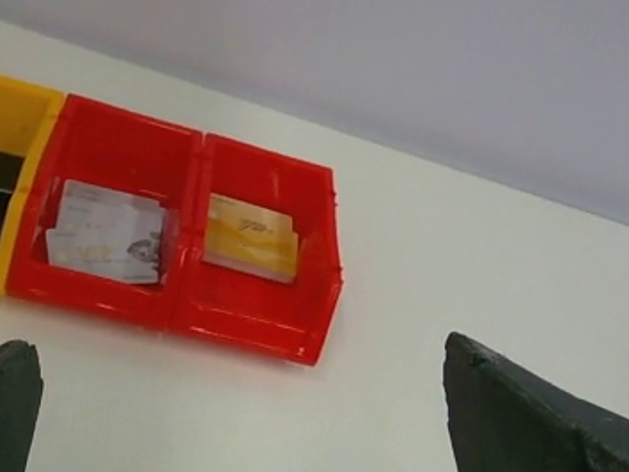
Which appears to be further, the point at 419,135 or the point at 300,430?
the point at 419,135

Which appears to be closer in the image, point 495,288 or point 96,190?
point 96,190

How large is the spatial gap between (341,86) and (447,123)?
0.13m

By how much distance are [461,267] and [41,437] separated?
456 millimetres

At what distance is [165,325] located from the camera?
1.679 ft

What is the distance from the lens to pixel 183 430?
487 mm

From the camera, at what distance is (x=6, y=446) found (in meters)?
0.12

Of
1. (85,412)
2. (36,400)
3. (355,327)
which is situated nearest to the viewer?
(36,400)

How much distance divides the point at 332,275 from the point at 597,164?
475 millimetres

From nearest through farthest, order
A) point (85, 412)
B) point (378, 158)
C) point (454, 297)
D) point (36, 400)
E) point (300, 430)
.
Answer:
point (36, 400)
point (85, 412)
point (300, 430)
point (454, 297)
point (378, 158)

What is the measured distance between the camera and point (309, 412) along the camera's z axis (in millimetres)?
541

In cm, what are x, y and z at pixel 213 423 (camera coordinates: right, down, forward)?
(-7.5, 13.8, 50.1)

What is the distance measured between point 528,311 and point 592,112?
0.826ft

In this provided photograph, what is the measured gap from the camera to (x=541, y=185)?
2.945 feet

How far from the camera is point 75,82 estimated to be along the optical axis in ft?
2.31

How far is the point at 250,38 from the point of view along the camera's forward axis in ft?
2.47

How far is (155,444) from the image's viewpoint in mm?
472

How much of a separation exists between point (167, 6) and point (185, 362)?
39.8cm

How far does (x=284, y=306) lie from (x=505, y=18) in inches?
15.19

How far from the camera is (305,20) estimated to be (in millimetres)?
738

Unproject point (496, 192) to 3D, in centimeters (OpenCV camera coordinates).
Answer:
(21.5, -5.1, 85.8)

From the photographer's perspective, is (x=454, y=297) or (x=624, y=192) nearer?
(x=454, y=297)

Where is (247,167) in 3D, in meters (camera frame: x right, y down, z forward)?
(-0.060, -0.059, 0.608)
